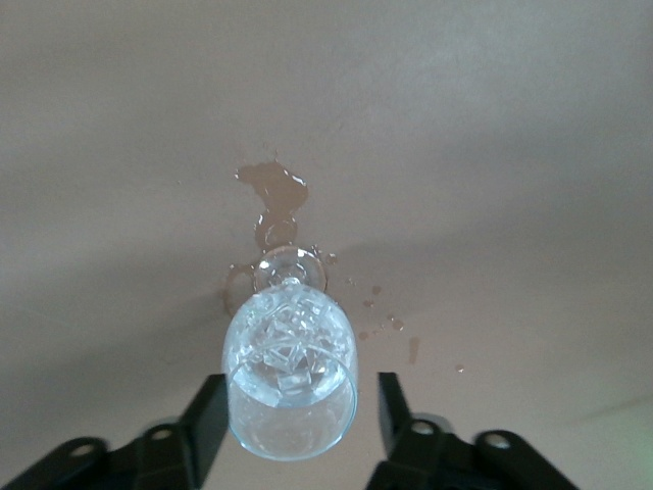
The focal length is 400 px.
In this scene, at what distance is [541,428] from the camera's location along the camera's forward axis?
440 millimetres

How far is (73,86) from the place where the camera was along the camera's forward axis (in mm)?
326

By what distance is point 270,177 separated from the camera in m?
0.355

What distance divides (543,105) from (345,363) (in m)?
0.309

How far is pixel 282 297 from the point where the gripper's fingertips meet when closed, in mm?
82

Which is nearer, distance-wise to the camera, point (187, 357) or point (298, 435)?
point (298, 435)

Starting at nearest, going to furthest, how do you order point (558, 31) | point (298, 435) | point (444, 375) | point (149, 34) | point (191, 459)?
point (191, 459) → point (298, 435) → point (149, 34) → point (558, 31) → point (444, 375)

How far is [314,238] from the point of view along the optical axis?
371 millimetres

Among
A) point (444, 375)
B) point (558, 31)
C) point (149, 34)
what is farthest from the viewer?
point (444, 375)

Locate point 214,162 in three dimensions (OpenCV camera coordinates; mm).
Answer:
(-101, -74, 348)

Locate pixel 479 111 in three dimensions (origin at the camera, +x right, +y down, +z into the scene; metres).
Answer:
(0.137, -0.123, 0.358)

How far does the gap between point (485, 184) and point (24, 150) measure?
41.0cm

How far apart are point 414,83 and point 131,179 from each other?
0.866 ft

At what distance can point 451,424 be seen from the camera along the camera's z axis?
0.428 meters

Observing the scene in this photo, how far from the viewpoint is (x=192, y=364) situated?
0.388 m

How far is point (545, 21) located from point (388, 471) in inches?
15.77

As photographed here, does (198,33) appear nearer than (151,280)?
Yes

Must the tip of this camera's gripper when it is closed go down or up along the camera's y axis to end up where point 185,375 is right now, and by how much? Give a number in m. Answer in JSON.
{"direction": "down", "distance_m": 0.068}

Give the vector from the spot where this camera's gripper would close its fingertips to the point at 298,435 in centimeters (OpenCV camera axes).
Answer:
(-0.4, 3.5, 3.3)

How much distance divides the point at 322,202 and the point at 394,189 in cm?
6.8

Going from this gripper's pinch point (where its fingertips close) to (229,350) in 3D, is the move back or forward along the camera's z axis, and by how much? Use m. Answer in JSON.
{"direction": "forward", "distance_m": 0.052}

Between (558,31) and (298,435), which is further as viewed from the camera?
(558,31)

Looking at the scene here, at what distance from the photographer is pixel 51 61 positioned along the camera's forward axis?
320 millimetres

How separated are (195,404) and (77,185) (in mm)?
296

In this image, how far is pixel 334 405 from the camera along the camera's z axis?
0.207 metres

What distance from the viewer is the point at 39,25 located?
31.4cm

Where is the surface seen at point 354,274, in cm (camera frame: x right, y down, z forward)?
(2.5, 2.6, 38.2)
